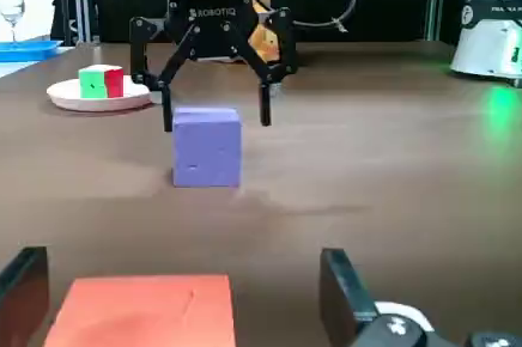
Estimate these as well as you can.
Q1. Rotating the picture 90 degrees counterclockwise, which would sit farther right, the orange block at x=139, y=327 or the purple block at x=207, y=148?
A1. the orange block

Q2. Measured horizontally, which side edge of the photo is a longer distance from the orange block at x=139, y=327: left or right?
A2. right

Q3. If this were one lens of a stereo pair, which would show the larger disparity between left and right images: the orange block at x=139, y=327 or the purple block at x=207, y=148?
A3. the orange block

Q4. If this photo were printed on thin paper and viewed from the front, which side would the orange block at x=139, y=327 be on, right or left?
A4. left

